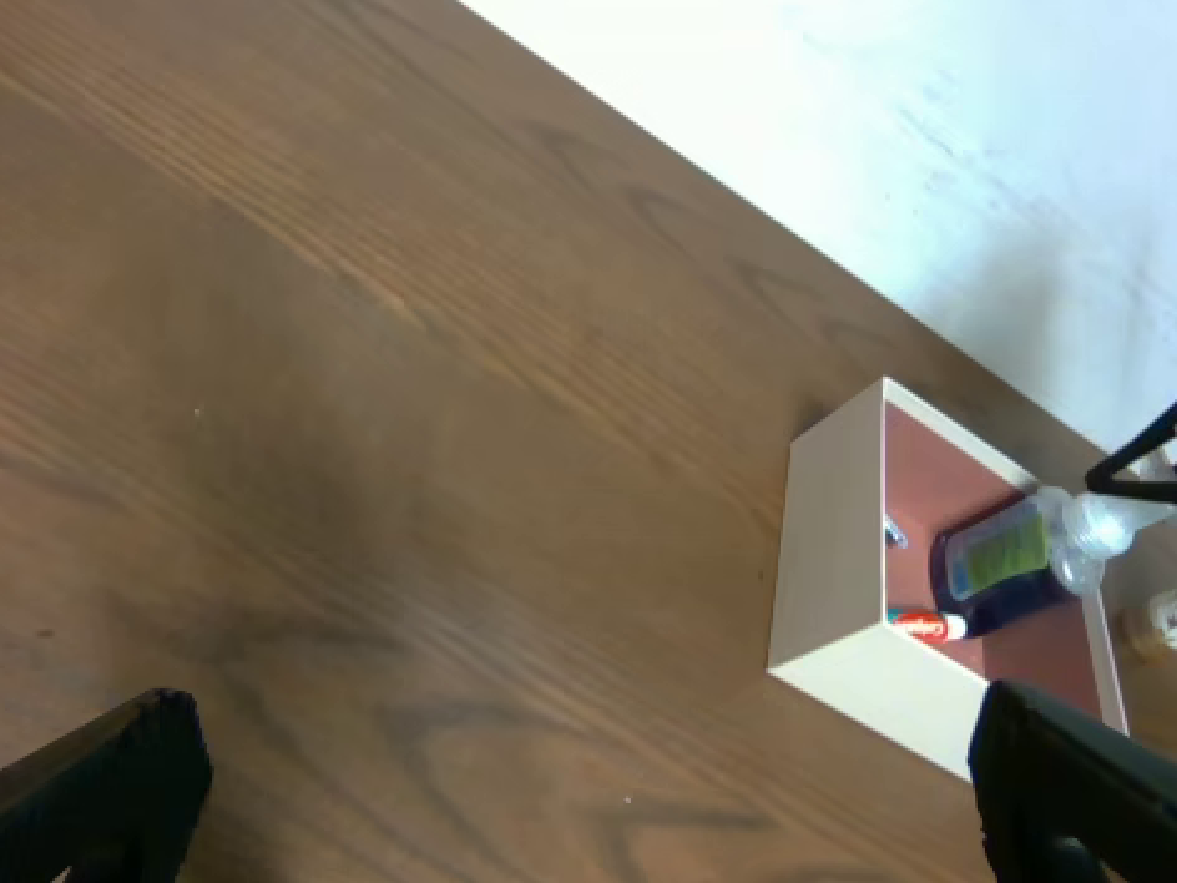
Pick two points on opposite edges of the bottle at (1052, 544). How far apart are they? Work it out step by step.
True size ~ 6.9 cm
Edge pixels: (1033, 494), (1072, 597)
Size in the image = sqrt((1072 - 1033)**2 + (597 - 494)**2) = 110 px
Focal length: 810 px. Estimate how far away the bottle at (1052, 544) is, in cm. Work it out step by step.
Depth = focal length * true size / size in the image = 810 * 6.9 / 110 = 50.8 cm
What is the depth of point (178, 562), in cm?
34.7
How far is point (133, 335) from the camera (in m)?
0.388
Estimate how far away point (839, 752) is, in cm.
47.4
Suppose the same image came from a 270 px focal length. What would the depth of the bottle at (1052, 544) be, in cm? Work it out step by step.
Depth = focal length * true size / size in the image = 270 * 6.9 / 110 = 16.9 cm
